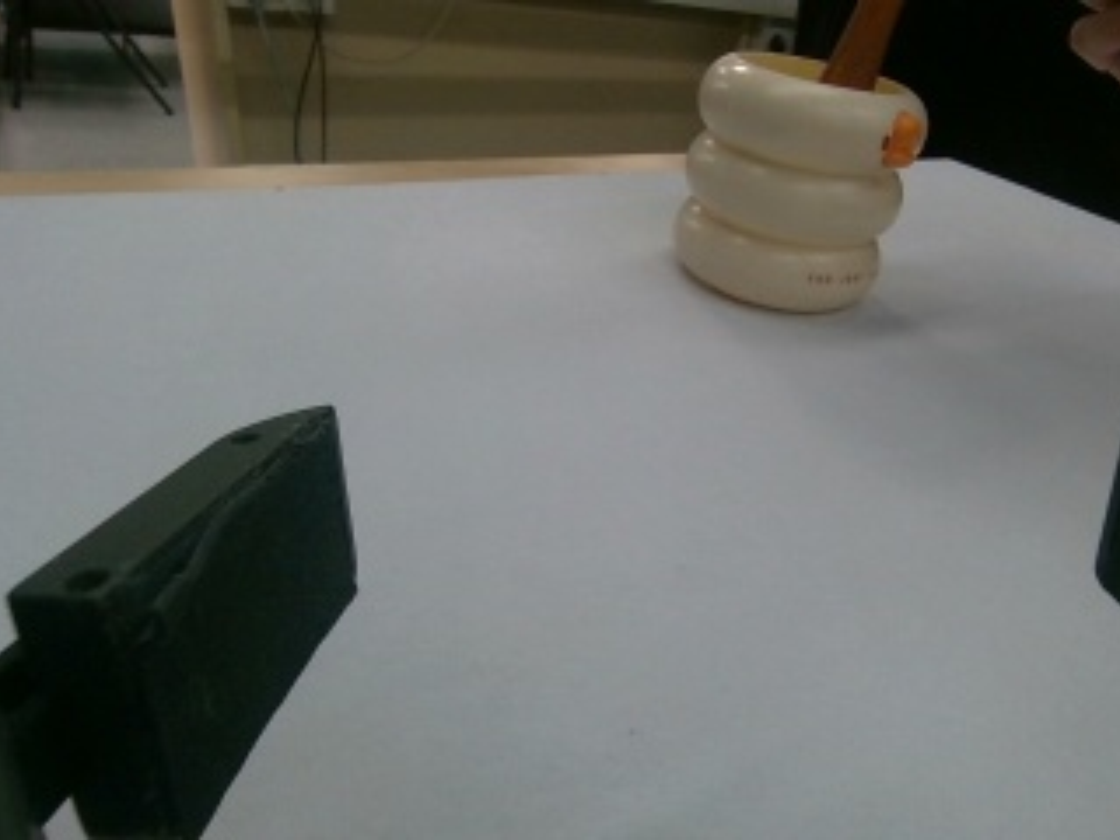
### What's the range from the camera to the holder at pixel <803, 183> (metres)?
0.323 metres

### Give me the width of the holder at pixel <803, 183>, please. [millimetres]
98 millimetres

